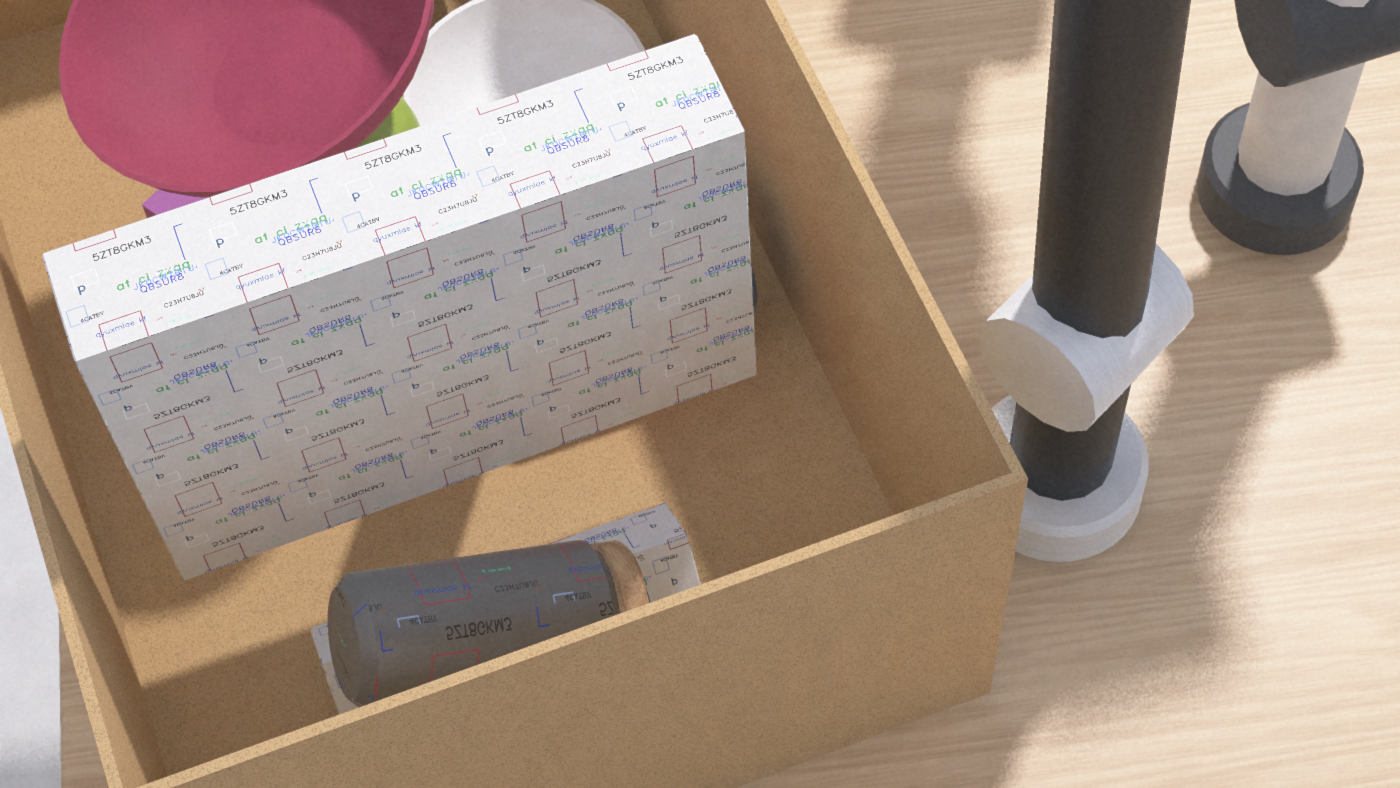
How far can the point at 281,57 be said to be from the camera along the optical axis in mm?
1278

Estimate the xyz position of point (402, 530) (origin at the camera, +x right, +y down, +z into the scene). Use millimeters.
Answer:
(-155, 71, 1317)

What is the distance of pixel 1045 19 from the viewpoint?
4.873 feet

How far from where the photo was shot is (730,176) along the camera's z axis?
42.60 inches

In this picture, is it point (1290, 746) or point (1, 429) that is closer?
point (1290, 746)

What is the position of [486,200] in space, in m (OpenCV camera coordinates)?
(-0.088, -0.080, 1.047)

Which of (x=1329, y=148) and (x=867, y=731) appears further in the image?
(x=1329, y=148)

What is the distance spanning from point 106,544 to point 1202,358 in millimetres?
589

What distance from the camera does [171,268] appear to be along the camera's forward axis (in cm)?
103.7

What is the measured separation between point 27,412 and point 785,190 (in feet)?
1.30

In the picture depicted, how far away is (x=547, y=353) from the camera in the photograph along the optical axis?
114.2 centimetres

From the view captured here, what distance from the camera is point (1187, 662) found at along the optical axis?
50.05 inches

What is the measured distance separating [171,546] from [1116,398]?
0.44 m

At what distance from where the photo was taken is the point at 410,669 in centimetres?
114.0

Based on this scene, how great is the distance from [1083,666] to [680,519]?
220 mm

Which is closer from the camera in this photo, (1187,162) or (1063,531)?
(1063,531)

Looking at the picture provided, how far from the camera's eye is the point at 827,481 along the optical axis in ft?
4.35
